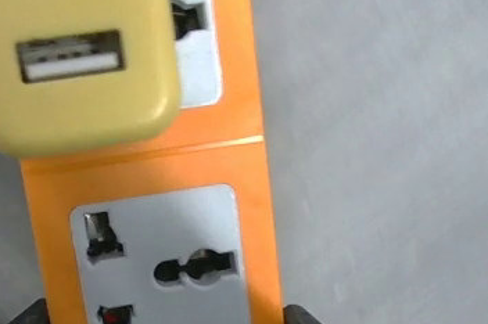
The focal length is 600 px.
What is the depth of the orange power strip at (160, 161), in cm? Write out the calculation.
Physical size ≈ 4.6 cm
Edges: (22, 176), (265, 150)
Size in the image = √((265 − 22)² + (176 − 150)²) = 244 px
Depth = focal length × physical size ÷ size in the image = 600 × 4.6 ÷ 244 = 11.3 cm
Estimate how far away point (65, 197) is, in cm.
11.2
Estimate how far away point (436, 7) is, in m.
0.15
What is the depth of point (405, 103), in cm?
15.7
